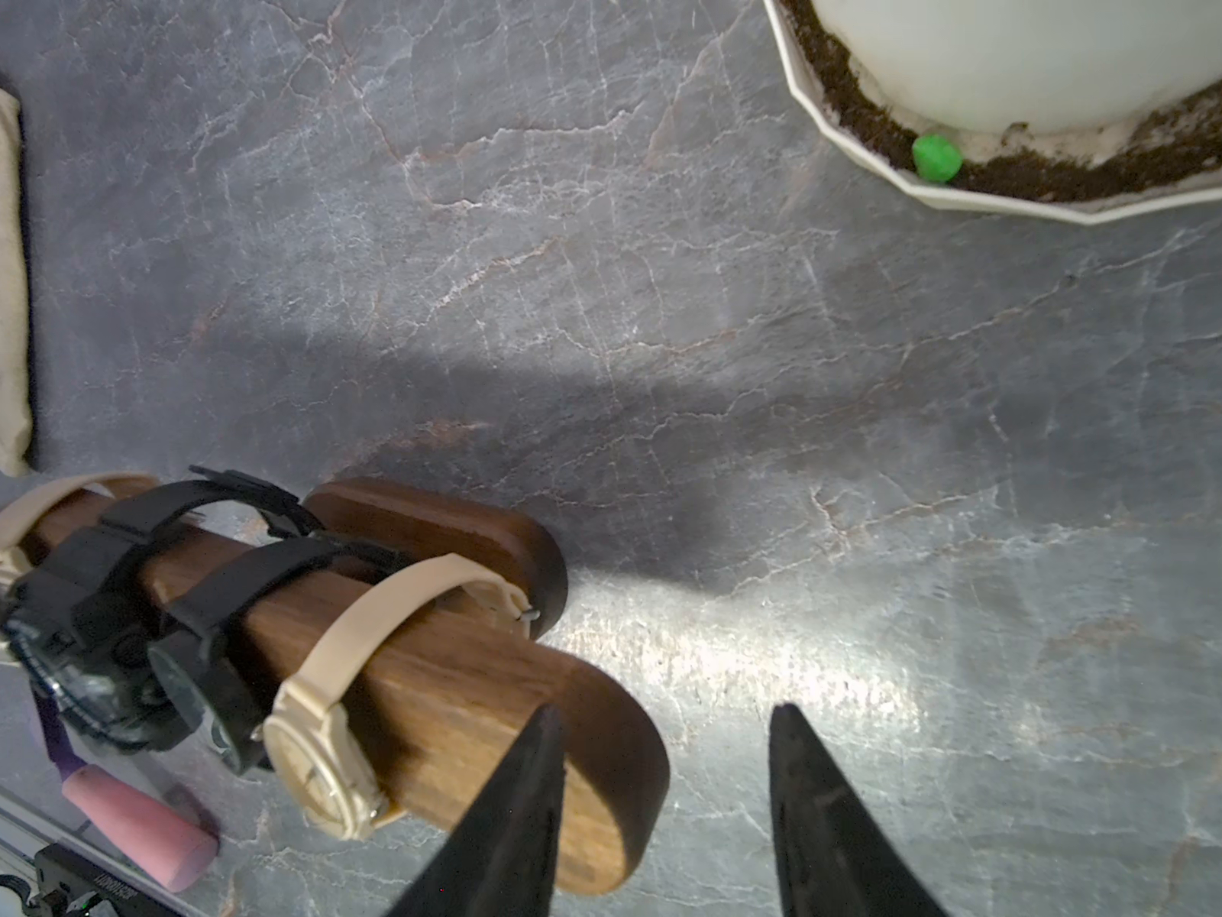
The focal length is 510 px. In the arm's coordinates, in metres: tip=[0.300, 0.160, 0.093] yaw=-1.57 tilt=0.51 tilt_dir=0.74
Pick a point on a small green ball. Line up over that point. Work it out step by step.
Small green ball: pixel (935, 154)
Spot straight below the gripper: (752, 584)
Offset right in the picture ≈ 0.048 m
Offset up in the picture ≈ 0.118 m
Picture right, in the arm's axes = (cos(yaw), sin(yaw)) = (cos(-1.57), sin(-1.57)) = (0.001, -1.000)
Picture up, in the arm's axes = (-sin(yaw), cos(yaw)) = (1.000, 0.001)
Move = offset right × picture right + offset up × picture up = 0.048 × (0.001, -1.000) + 0.118 × (1.000, 0.001) = (0.118, -0.048) m
Goal = tip + move = (0.300, 0.160) + (0.118, -0.048) = (0.418, 0.112) m
Length of the move = √(0.118² + (-0.048)²) = 0.127 m
Lined up to begin with (within 0.02 m)? 0.127 ≥ 0.02, so no
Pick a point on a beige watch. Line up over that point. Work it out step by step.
Beige watch: pixel (318, 759)
Spot straight below the gripper: (752, 584)
Offset right in the picture ≈ -0.079 m
Offset up in the picture ≈ -0.017 m
Picture right, in the arm's axes = (cos(yaw), sin(yaw)) = (cos(-1.57), sin(-1.57)) = (0.001, -1.000)
Picture up, in the arm's axes = (-sin(yaw), cos(yaw)) = (1.000, 0.001)
Move = offset right × picture right + offset up × picture up = -0.079 × (0.001, -1.000) + (-0.017) × (1.000, 0.001) = (-0.017, 0.079) m
Goal = tip + move = (0.300, 0.160) + (-0.017, 0.079) = (0.283, 0.239) m
Length of the move = √((-0.017)² + 0.079²) = 0.081 m
Lined up to begin with (within 0.02 m)? 0.081 ≥ 0.02, so no
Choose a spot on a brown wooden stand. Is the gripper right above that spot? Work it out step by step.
Brown wooden stand: pixel (456, 679)
Spot straight below the gripper: (752, 584)
Offset right in the picture ≈ -0.048 m
Offset up in the picture ≈ 0.001 m
Picture right, in the arm's axes = (cos(yaw), sin(yaw)) = (cos(-1.57), sin(-1.57)) = (0.001, -1.000)
Picture up, in the arm's axes = (-sin(yaw), cos(yaw)) = (1.000, 0.001)
Move = offset right × picture right + offset up × picture up = -0.048 × (0.001, -1.000) + 0.001 × (1.000, 0.001) = (0.001, 0.048) m
Goal = tip + move = (0.300, 0.160) + (0.001, 0.048) = (0.301, 0.208) m
Length of the move = √(0.001² + 0.048²) = 0.048 m
Lined up (within 0.02 m)? 0.048 ≥ 0.02, so no
